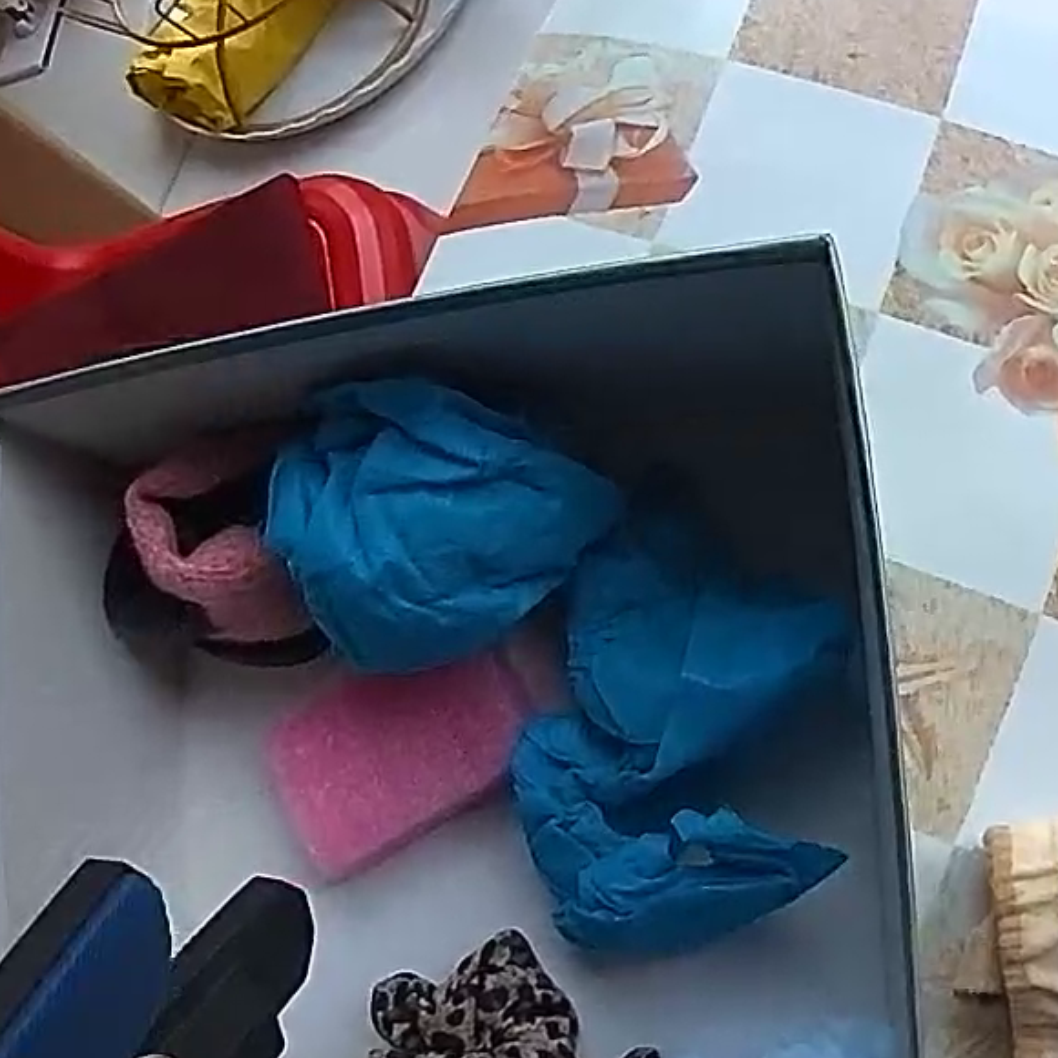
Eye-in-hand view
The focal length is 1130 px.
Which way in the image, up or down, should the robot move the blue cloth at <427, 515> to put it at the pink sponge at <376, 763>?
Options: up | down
down
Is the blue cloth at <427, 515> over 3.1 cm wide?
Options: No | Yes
Yes
